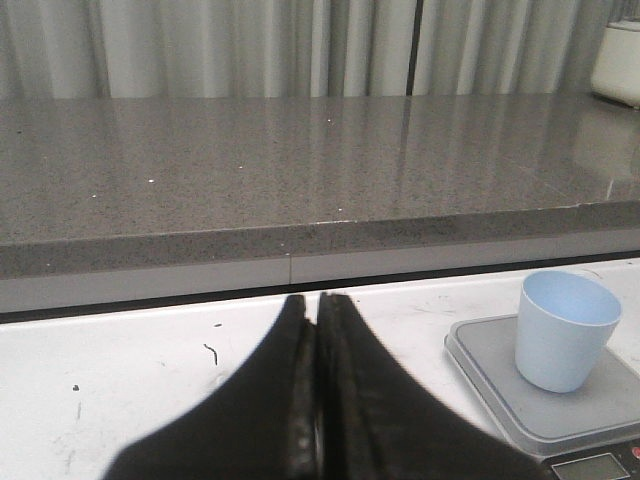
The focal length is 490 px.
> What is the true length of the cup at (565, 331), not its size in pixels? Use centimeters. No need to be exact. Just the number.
10
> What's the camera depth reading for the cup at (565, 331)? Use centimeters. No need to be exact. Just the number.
38
